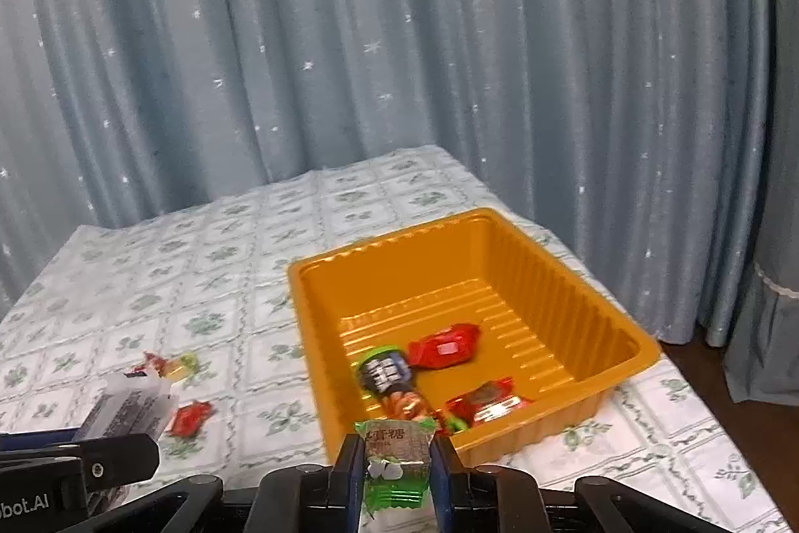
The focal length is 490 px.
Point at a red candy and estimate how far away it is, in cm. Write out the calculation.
Location: (453, 346)
Edge pixels: (407, 357), (478, 338)
Span in the image = √((478 - 407)² + (357 - 338)²) = 73 px
Real span ≈ 6.0 cm
Depth = focal length · real span / span in the image = 490 · 6.0 / 73 = 40.3 cm
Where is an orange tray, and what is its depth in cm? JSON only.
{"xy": [551, 331], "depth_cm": 39.2}
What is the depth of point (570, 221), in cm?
106.5
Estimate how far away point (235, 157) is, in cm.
86.3
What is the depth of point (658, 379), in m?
0.345
